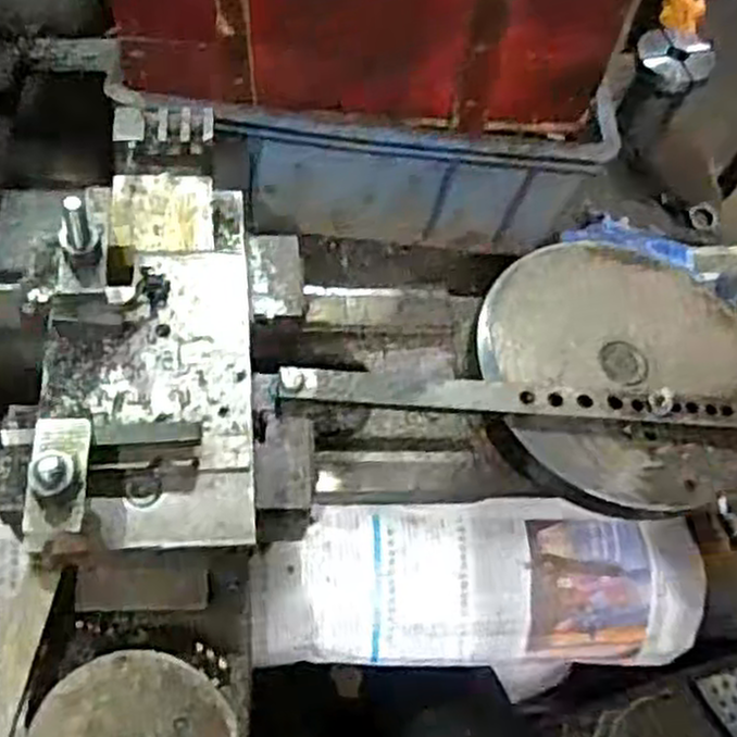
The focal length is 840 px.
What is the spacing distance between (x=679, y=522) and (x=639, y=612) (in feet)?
0.22

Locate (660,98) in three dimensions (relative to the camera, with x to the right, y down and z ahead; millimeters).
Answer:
(275, -259, 825)

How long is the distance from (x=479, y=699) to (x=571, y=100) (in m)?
0.43

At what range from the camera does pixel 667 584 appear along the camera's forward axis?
2.035 ft

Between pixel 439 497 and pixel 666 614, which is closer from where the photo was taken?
pixel 439 497

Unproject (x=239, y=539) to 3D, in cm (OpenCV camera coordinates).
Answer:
(-6.4, 8.4, 41.5)

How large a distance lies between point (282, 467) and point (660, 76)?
1.824ft

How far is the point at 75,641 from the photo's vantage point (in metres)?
0.43

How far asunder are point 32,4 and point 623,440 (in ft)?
1.68

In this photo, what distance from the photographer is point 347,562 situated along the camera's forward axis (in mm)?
590

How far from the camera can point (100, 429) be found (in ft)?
1.40

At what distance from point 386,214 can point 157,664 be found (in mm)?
454

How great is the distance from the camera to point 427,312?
1.948ft

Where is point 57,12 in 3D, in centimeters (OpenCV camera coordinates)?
(-23.3, -26.7, 59.1)

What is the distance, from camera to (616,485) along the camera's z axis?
20.97 inches

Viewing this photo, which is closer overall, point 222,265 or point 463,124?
point 222,265

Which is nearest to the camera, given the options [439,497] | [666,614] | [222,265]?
[222,265]

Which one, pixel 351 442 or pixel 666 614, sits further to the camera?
pixel 666 614

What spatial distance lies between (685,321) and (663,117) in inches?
13.80

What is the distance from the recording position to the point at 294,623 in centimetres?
58.1

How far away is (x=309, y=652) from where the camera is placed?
585 mm

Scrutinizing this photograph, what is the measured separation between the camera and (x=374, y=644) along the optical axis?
1.953 feet

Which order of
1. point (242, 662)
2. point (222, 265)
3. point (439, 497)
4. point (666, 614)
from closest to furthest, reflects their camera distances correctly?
point (242, 662) < point (222, 265) < point (439, 497) < point (666, 614)
